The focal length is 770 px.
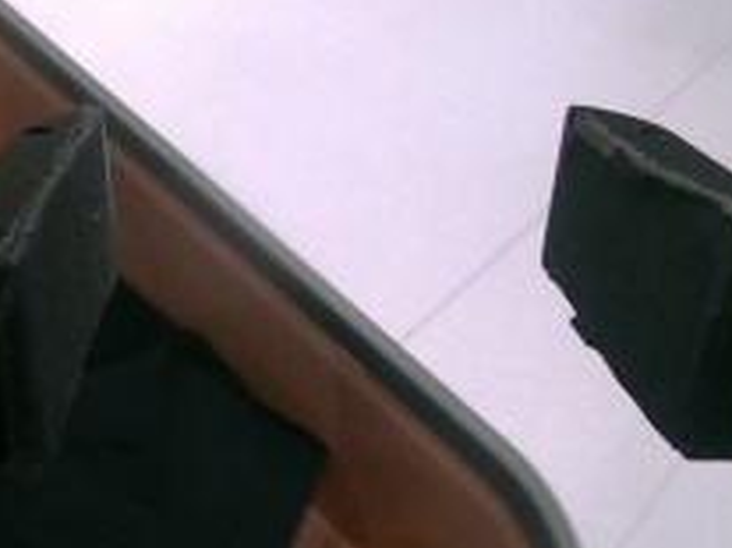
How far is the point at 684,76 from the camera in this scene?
0.390 m

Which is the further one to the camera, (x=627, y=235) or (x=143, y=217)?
(x=143, y=217)

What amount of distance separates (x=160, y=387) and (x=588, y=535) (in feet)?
0.467

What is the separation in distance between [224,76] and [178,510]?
8.65 inches

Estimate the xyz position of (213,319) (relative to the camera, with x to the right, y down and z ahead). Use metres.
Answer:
(-0.042, 0.013, 0.208)

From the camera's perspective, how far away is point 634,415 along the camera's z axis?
0.274 m

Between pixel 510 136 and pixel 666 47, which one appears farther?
pixel 666 47

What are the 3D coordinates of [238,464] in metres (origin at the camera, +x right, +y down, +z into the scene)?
(-0.030, 0.044, 0.179)

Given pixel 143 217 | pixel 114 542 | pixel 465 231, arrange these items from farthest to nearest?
pixel 465 231 > pixel 143 217 > pixel 114 542

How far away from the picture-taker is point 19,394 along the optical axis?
0.078 metres

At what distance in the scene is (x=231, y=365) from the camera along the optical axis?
0.694 feet

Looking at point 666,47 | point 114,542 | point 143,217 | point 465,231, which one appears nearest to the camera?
point 114,542

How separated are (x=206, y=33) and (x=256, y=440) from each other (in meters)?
0.227

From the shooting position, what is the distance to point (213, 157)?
305 millimetres

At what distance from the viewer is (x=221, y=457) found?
179mm

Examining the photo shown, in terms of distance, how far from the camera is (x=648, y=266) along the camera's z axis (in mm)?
95

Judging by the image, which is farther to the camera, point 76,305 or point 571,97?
point 571,97

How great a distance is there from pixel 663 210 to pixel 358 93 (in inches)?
10.33

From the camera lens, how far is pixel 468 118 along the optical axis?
344 mm

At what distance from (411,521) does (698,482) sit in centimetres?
12.0

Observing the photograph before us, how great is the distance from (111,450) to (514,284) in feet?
0.566

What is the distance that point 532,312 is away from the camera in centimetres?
29.1

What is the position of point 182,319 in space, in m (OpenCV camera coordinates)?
(-0.054, 0.013, 0.219)
